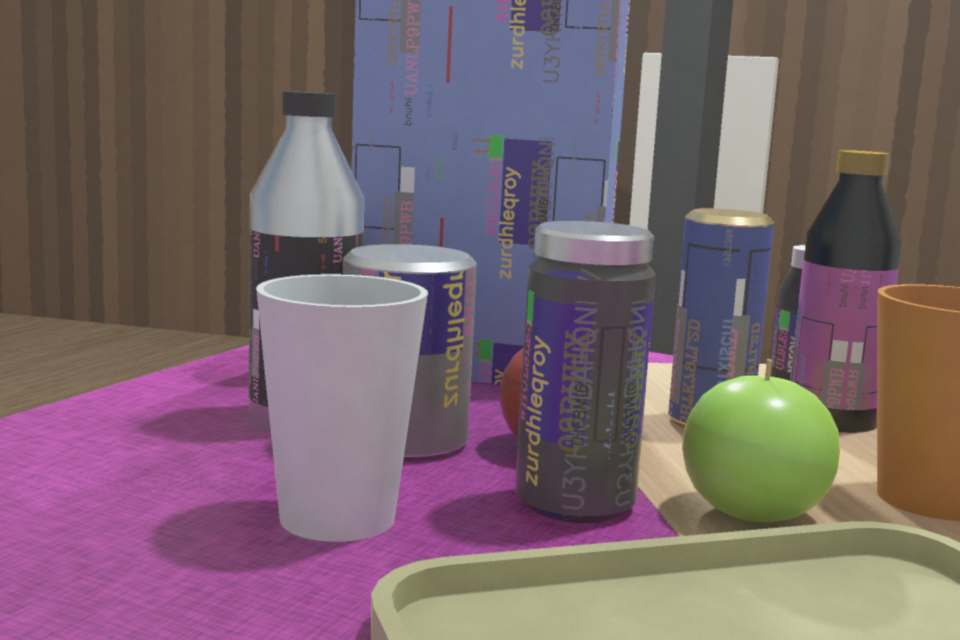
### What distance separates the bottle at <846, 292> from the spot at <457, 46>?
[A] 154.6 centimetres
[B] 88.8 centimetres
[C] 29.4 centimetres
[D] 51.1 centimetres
C

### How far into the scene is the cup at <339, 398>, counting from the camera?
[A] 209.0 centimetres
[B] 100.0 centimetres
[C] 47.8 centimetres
C

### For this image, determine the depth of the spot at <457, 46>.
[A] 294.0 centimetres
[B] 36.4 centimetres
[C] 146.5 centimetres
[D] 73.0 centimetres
D

